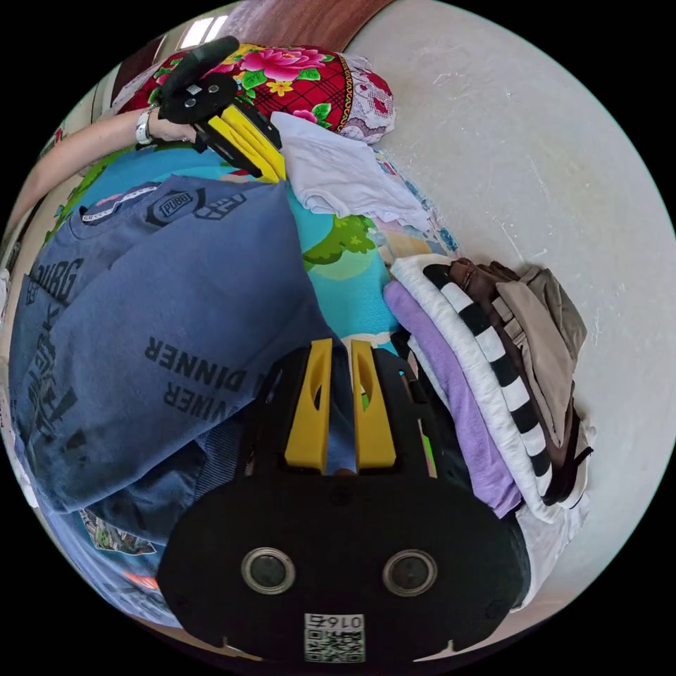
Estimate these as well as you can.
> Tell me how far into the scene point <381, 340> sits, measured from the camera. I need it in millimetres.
Around 243 millimetres.
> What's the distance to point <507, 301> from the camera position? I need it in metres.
Around 0.171 metres.
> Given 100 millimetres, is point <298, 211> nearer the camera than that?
No.
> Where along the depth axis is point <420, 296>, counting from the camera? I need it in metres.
Around 0.218 metres.
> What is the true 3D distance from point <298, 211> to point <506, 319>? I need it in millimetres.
Around 308 millimetres.
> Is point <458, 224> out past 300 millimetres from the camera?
Yes.
